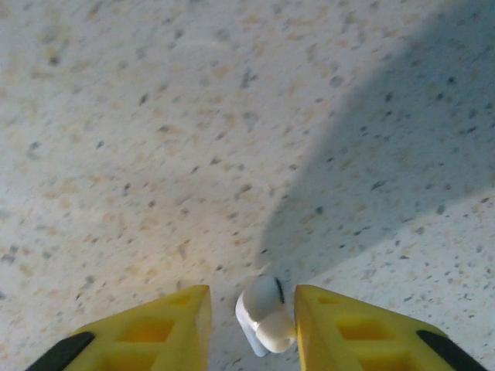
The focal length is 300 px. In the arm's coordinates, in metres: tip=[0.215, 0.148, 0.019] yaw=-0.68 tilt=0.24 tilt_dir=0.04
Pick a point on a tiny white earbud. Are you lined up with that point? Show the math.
Tiny white earbud: at (264, 316)
Spot straight below the gripper: (251, 295)
Error right in the image ≈ 0.003 m
Error up in the image ≈ -0.005 m
Image right, in the arm's axes = (cos(yaw), sin(yaw)) = (cos(-0.68), sin(-0.68)) = (0.778, -0.629)
Image up, in the arm's axes = (-sin(yaw), cos(yaw)) = (0.629, 0.778)
Move = error right × image right + error up × image up = 0.003 × (0.778, -0.629) + (-0.005) × (0.629, 0.778) = (-0.001, -0.006) m
Goal = tip + move = (0.215, 0.148) + (-0.001, -0.006) = (0.214, 0.142) m
Distance to move = √((-0.001)² + (-0.006)²) = 0.006 m
Lined up (within 0.02 m)? 0.006 < 0.02, so yes
